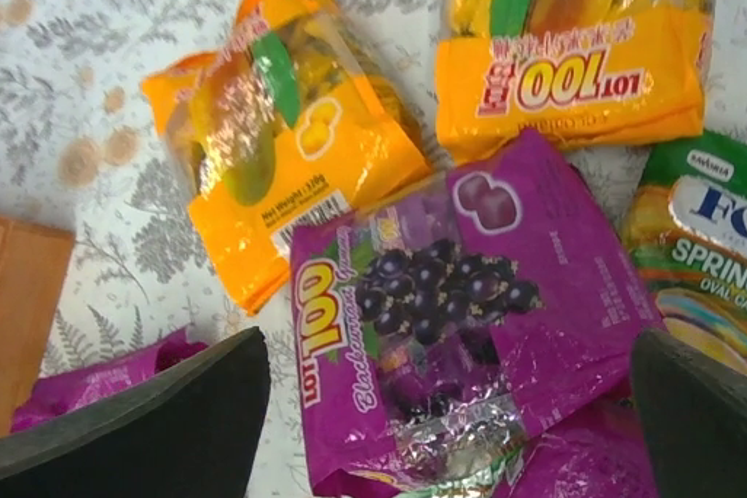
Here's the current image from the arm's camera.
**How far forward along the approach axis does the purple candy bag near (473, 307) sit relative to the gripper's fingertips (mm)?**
68 mm

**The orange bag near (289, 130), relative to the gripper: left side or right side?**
Left

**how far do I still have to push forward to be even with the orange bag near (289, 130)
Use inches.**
7.5 in

